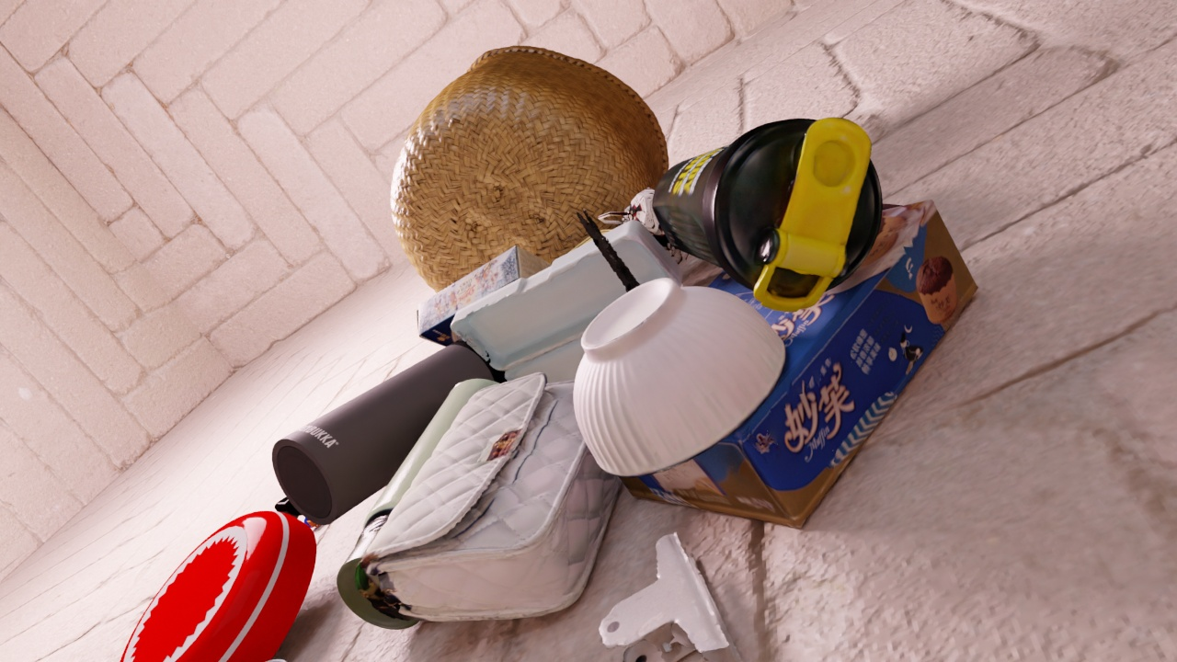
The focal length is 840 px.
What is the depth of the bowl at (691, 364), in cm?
44.3
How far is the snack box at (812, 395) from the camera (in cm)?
51.9
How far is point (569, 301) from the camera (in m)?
0.657
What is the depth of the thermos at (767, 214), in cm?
52.1
